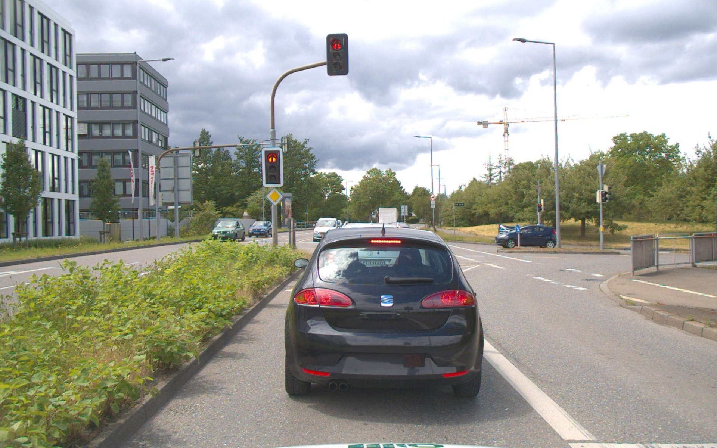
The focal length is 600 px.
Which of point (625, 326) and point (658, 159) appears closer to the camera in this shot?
point (625, 326)

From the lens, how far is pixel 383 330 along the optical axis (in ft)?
15.5

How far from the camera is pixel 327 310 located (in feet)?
15.9

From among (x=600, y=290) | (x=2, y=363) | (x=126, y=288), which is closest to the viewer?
(x=2, y=363)

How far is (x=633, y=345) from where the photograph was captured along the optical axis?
7.69m

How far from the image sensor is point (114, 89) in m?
71.9

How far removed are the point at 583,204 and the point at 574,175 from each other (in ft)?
19.8

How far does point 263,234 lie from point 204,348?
4639cm

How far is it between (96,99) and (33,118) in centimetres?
2869

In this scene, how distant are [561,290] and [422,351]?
10.2m

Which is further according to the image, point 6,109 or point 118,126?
point 118,126

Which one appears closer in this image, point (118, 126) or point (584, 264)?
point (584, 264)

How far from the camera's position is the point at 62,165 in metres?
51.1

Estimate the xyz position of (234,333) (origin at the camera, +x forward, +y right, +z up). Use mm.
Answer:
(7906, -1699, -1415)

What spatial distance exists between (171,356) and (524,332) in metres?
5.15

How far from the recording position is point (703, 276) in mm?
16620

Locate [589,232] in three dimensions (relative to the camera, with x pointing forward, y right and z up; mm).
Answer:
(52224, 19541, -971)

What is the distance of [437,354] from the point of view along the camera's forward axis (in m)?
4.70

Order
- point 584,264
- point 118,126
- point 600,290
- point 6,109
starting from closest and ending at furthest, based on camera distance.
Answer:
point 600,290, point 584,264, point 6,109, point 118,126

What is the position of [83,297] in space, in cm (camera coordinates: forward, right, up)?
(698, -325, -85)

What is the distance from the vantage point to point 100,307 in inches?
288

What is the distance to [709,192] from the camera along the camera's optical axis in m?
48.0

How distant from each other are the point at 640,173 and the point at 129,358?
6491 centimetres
